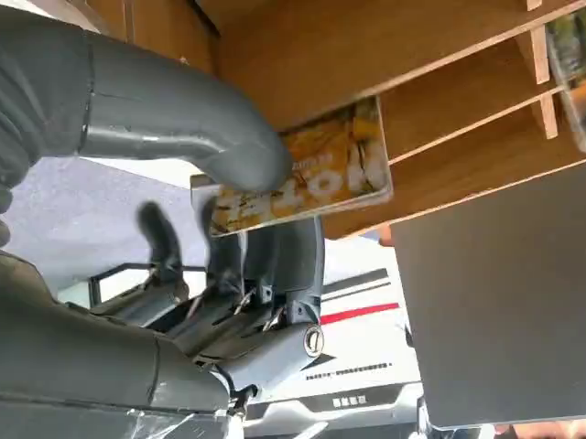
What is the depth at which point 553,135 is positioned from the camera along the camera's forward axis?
0.14 metres

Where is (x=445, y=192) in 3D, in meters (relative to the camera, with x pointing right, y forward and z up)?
(0.059, 0.156, 0.011)

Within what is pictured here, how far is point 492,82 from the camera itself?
13.1 cm

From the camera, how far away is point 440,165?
0.524ft

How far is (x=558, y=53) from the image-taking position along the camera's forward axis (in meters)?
0.12

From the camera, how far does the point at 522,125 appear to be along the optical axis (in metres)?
0.15

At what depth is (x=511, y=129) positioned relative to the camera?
0.15 metres

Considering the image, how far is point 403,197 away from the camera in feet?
0.54

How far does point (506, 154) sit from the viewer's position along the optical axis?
0.15 meters

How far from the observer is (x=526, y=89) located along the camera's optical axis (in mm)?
125
